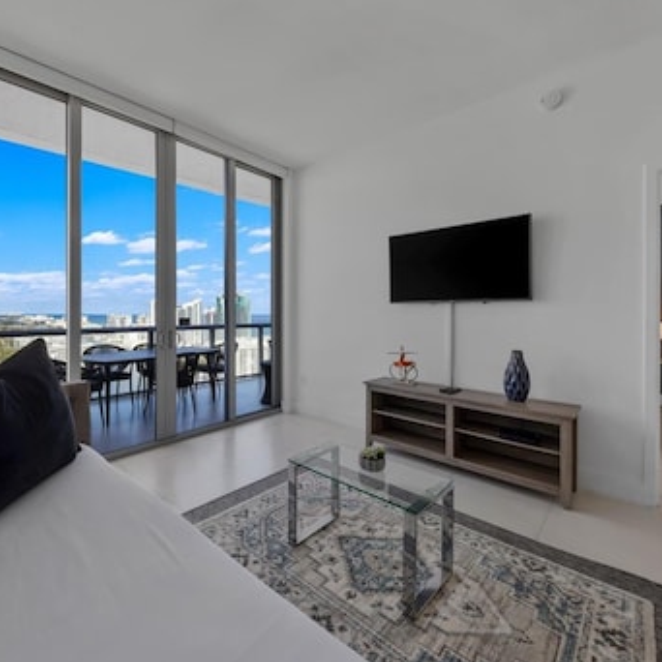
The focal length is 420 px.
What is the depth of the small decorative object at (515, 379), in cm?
276.2
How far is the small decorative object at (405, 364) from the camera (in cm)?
348.4
